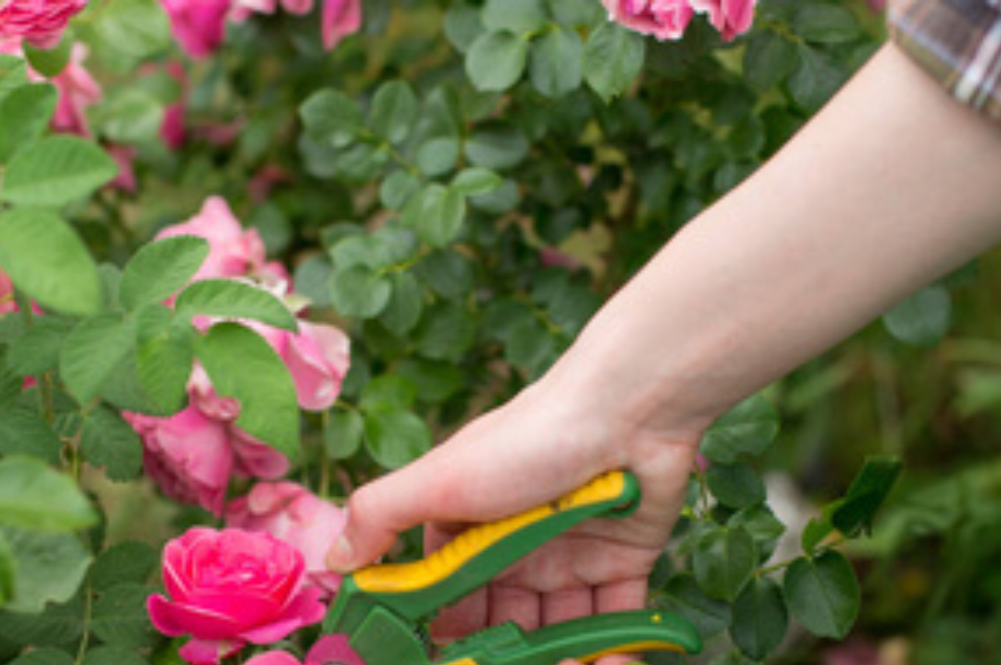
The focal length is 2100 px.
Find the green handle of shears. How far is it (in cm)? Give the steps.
Position in the image: (491, 551)
Edge pixels: (376, 600), (638, 484)
Span in the image = √((638 - 376)² + (600 - 484)²) = 287 px
Actual span ≈ 10.0 cm
Distance from the camera = focal length · actual span / span in the image = 2100 · 10.0 / 287 = 73.2 cm
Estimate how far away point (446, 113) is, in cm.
85.6
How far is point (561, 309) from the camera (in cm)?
86.7
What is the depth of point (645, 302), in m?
0.709
